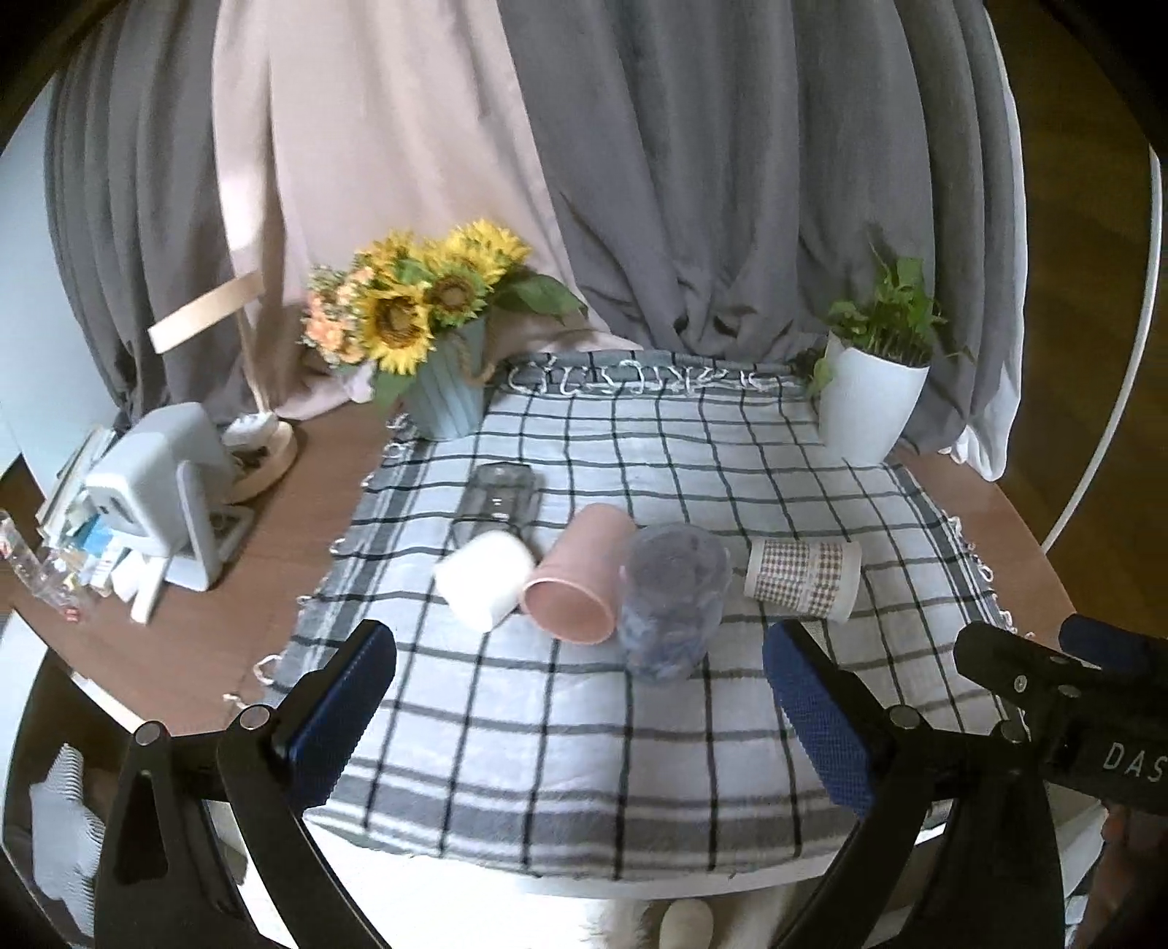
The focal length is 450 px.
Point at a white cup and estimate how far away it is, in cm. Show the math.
Position in the image: (486, 579)
Opposite edges: (463, 546), (513, 610)
Span in the image = √((513 - 463)² + (610 - 546)²) = 81 px
True span ≈ 6.3 cm
Depth = focal length × true span / span in the image = 450 × 6.3 / 81 = 35.0 cm
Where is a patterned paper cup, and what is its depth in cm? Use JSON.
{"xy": [804, 577], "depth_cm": 31.4}
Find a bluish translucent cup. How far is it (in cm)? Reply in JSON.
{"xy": [672, 601], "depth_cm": 24.1}
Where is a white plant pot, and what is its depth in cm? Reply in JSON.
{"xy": [869, 402], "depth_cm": 43.6}
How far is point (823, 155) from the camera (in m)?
0.394
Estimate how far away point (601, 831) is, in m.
0.228
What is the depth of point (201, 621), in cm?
35.0
